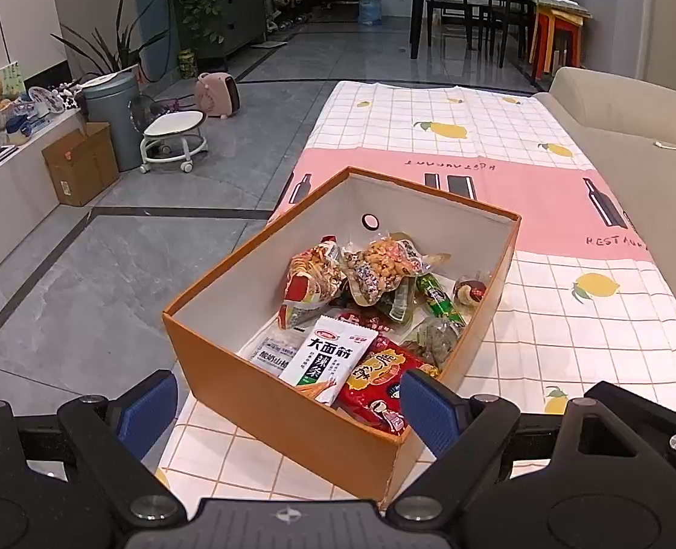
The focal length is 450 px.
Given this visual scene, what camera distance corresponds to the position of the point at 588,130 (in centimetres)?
97.5

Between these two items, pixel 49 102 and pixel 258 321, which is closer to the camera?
pixel 258 321

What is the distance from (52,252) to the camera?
4.284 feet

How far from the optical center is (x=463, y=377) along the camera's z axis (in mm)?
413

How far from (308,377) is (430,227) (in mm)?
231

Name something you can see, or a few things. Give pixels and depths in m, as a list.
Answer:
- orange box (286, 410): 0.299 m
- snacks (370, 314): 0.469 m
- white packet (326, 359): 0.404 m

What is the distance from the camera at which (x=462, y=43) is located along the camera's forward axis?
3.59 metres

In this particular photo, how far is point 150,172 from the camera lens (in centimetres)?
170.3

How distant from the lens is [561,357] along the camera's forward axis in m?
0.44

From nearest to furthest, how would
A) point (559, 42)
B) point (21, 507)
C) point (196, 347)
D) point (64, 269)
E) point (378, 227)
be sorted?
1. point (21, 507)
2. point (196, 347)
3. point (378, 227)
4. point (64, 269)
5. point (559, 42)

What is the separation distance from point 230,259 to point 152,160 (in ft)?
4.92

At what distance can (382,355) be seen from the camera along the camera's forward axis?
0.42 m

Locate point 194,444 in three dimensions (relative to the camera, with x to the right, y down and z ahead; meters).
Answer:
(-0.125, 0.153, 0.368)

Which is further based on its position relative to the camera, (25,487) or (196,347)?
(196,347)

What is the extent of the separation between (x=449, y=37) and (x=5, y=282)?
410.9 centimetres

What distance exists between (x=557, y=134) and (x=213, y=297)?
882 mm

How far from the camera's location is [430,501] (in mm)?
64

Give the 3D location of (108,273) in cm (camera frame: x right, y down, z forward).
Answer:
(-67.3, -0.2, 121.0)
